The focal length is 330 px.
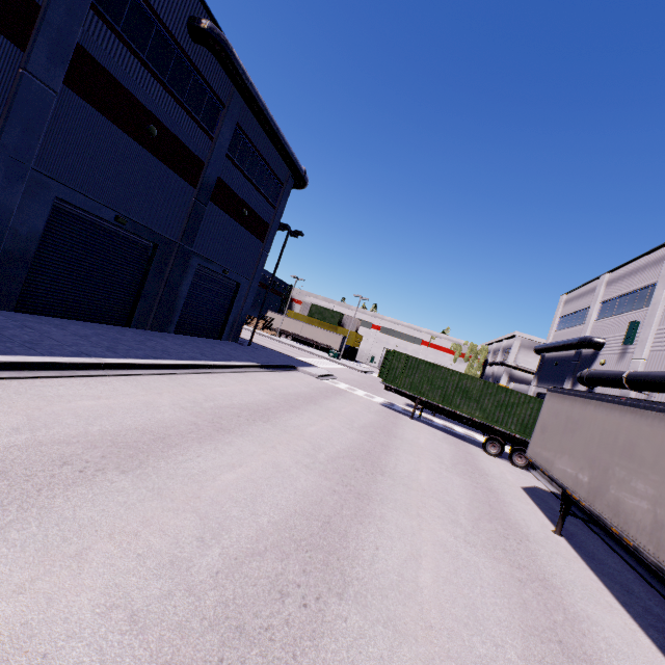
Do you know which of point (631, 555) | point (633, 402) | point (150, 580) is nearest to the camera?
point (150, 580)

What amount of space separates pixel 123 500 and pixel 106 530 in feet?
2.12

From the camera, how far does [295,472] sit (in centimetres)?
743

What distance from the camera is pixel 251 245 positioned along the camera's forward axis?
24156mm

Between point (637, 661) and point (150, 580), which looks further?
point (637, 661)

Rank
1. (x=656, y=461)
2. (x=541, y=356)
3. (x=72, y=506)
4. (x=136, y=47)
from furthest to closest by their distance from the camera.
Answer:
(x=541, y=356), (x=136, y=47), (x=656, y=461), (x=72, y=506)

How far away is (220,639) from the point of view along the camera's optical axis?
3217 millimetres

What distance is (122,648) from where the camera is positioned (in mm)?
2852

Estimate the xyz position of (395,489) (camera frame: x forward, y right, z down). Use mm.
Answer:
(8383, 1585, 3969)

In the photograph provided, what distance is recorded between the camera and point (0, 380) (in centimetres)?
691

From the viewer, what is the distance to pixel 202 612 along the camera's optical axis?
11.2ft

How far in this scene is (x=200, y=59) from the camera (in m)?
15.5

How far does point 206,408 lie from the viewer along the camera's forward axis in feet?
31.2

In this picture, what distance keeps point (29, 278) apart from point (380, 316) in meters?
63.4

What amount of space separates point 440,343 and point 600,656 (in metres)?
66.3

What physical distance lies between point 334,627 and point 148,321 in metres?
17.4

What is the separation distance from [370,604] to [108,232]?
16443 mm

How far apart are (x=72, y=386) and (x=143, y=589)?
20.6ft

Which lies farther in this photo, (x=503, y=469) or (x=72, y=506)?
(x=503, y=469)

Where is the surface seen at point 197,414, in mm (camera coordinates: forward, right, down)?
(8883, -3595, 2179)

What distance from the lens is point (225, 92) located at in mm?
17562

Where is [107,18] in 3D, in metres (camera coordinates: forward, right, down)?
(11.69, -7.91, -11.05)
